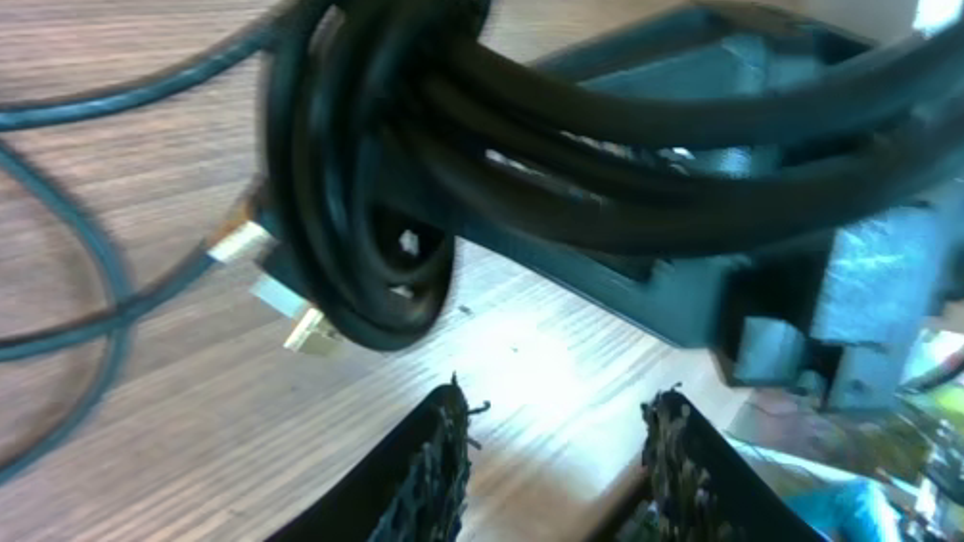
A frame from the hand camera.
Tell me the gap between the fingertips and the knot at (382, 8). Answer in inches. A rough figure will do. Reply in plain English.
3 in away.
